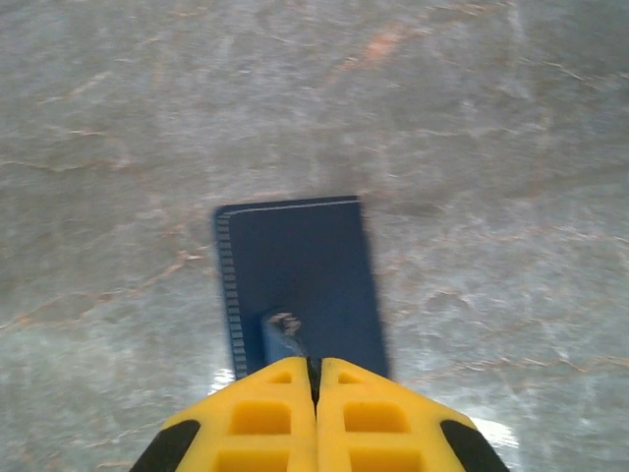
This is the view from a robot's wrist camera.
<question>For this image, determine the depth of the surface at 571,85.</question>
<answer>6.7 inches</answer>
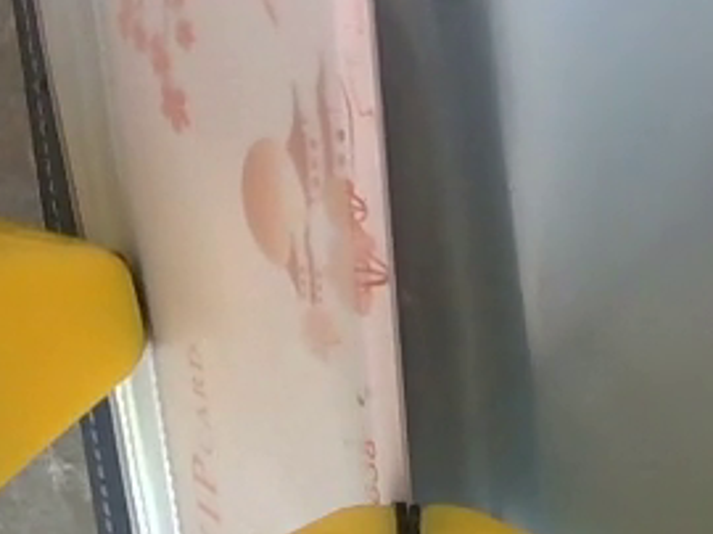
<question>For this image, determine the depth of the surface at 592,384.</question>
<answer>4.0 inches</answer>
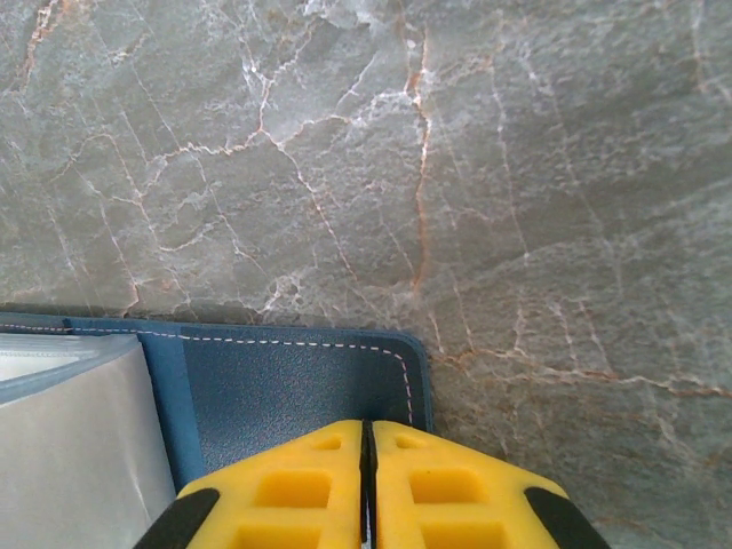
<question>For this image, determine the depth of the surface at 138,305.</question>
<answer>4.6 inches</answer>
